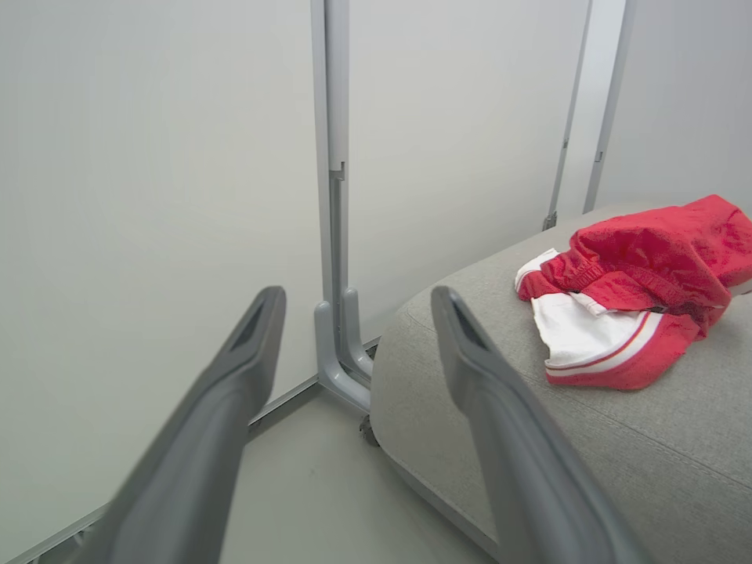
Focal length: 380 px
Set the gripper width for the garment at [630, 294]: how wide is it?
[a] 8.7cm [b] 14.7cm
[b] 14.7cm
